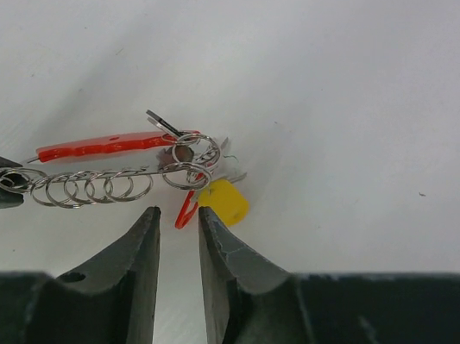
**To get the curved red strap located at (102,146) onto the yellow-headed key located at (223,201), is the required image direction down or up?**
down

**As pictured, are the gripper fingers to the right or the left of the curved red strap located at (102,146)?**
right

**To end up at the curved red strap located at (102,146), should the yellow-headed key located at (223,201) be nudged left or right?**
left

